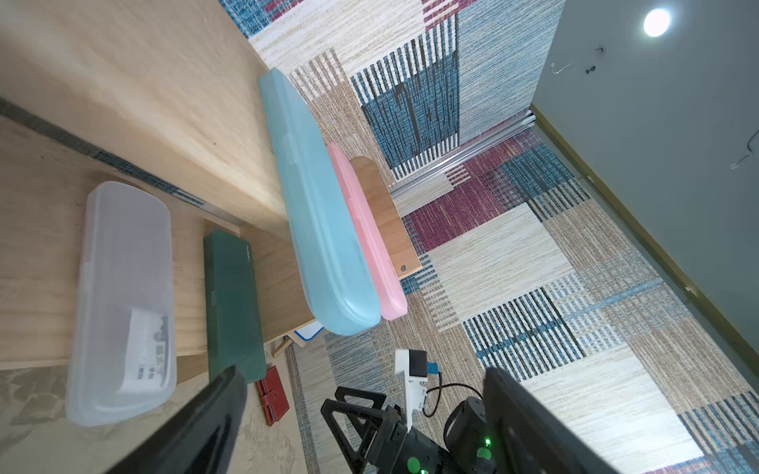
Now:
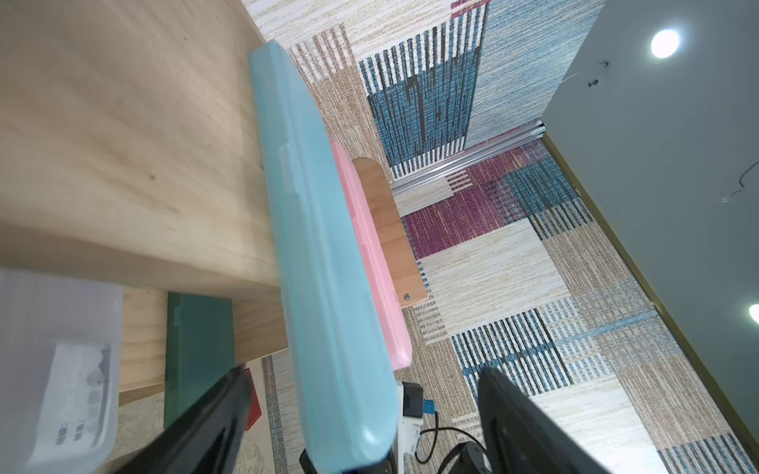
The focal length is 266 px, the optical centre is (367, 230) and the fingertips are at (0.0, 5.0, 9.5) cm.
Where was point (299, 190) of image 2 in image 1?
[297, 161]
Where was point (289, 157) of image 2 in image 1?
[289, 142]
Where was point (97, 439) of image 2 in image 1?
[163, 381]
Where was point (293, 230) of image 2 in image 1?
[293, 186]
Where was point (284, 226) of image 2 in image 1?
[288, 185]
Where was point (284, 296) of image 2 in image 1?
[289, 226]
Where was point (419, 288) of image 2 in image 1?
[414, 259]
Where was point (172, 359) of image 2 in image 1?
[212, 332]
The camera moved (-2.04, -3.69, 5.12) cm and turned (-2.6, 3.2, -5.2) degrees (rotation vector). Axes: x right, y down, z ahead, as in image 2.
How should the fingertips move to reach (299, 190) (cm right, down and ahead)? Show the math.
Same point in image 1: (297, 161)
Lens distortion: small, but non-square pixels can throw off triangulation
Depth by eye ≈ 11.5 cm
Right of the camera = (x − centre x) × depth / focal length = (299 − 367) × 11.5 / 266 = -2.9 cm
Down from the camera = (y − centre y) × depth / focal length = (190 − 230) × 11.5 / 266 = -1.7 cm
Offset = (right, down, depth) − fingertips = (-2.9, -1.7, 11.5) − (0.0, 5.0, 9.5) = (-2.9, -6.7, 2.0) cm
If I closed now, would that point be between the fingertips? no
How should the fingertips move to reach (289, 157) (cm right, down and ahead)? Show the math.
Same point in image 1: (289, 142)
Lens distortion: small, but non-square pixels can throw off triangulation
Depth by eye ≈ 12.3 cm
Right of the camera ≈ -3.6 cm
Down from the camera ≈ -3.2 cm
Offset = (right, down, depth) − fingertips = (-3.6, -3.2, 12.3) − (0.0, 5.0, 9.5) = (-3.6, -8.2, 2.8) cm
If I closed now, would that point be between the fingertips? no
